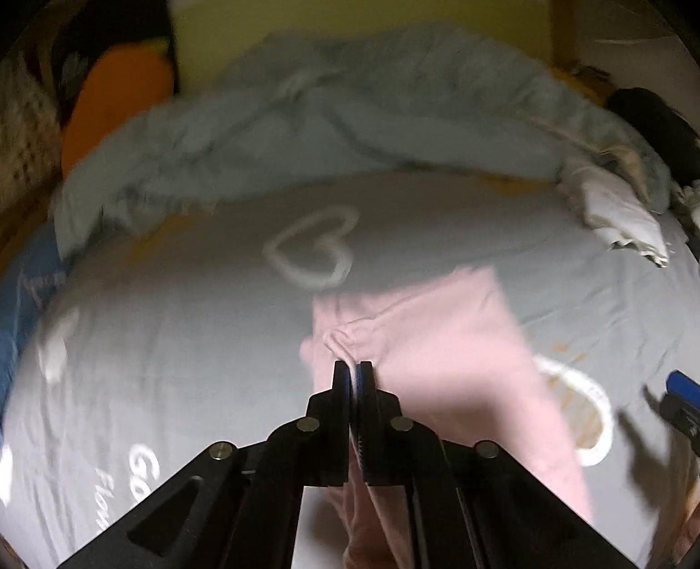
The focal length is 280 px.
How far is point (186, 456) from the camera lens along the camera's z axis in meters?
0.155

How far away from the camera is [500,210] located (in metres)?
0.325

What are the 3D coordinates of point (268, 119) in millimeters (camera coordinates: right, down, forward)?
(-142, -291, 416)

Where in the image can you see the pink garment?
(445, 357)

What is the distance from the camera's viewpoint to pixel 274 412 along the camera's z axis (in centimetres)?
17.9

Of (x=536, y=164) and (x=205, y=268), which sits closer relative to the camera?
(x=205, y=268)

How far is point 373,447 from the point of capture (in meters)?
0.071

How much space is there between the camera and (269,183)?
43.0 centimetres

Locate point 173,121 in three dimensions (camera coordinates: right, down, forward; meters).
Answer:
(-0.365, -0.345, 0.422)

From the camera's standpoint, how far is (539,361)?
17.8 centimetres

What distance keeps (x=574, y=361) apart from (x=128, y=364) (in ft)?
1.379

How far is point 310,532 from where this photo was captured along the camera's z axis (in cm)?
11.9

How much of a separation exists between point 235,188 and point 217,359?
0.326m

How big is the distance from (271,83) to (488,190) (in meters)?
0.450

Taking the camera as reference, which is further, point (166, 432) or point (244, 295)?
point (244, 295)

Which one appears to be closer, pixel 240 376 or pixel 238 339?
pixel 240 376

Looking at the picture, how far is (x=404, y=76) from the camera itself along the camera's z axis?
1.707 feet

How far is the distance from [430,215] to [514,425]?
0.264 m
